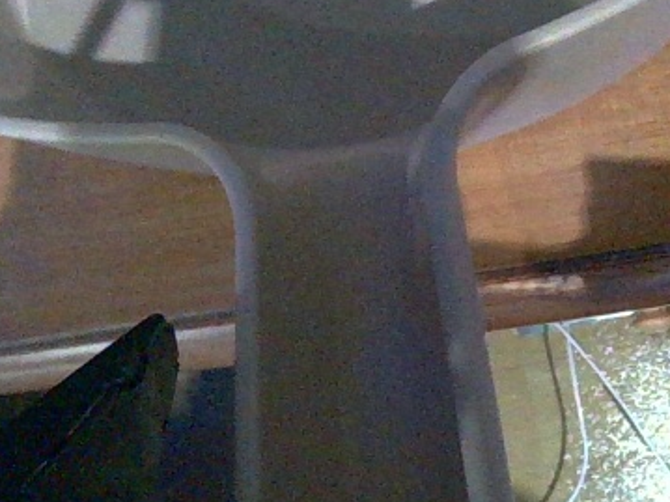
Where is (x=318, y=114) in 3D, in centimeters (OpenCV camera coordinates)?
(-0.4, -3.3, 17.7)

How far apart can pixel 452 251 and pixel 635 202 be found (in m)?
0.08

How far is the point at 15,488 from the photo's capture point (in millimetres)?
74

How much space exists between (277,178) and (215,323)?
0.08 m

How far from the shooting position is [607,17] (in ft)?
0.32

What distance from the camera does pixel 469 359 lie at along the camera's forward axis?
8.5 cm

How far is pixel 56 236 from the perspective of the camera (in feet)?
0.63

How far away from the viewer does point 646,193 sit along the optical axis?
6.05 inches

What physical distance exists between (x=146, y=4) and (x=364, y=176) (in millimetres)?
117

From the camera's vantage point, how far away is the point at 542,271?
0.515 ft

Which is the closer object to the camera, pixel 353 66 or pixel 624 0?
pixel 624 0

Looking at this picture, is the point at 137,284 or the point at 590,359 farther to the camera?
the point at 590,359

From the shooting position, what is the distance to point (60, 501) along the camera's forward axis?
76 mm

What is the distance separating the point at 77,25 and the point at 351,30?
73 millimetres

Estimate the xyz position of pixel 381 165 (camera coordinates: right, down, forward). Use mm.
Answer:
(7, -12, 103)

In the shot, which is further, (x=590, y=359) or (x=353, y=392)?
(x=590, y=359)

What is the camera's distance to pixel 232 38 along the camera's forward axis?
0.613 ft

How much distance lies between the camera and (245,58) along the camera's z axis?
0.18m

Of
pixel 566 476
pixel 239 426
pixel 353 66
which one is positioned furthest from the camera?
pixel 566 476

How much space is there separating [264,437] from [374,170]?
0.04 meters

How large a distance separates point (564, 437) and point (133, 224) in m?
0.57

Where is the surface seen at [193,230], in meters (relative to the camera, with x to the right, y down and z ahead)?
(-0.033, -0.005, 0.182)

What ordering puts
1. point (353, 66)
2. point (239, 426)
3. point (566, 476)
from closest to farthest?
point (239, 426), point (353, 66), point (566, 476)
